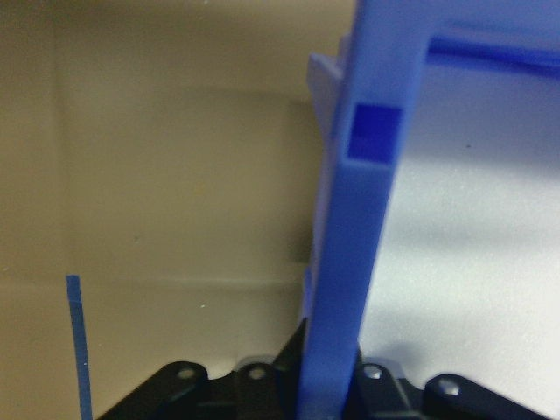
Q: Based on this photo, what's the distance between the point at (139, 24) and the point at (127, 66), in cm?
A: approximately 2.7 cm
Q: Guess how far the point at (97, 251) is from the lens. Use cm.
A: approximately 29.5 cm
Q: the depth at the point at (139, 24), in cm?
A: approximately 25.1 cm
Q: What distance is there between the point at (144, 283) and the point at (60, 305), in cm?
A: approximately 6.8 cm
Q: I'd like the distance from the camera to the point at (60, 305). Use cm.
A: approximately 30.7 cm
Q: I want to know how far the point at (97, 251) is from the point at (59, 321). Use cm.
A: approximately 6.9 cm
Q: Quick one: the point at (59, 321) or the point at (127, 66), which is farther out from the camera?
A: the point at (59, 321)
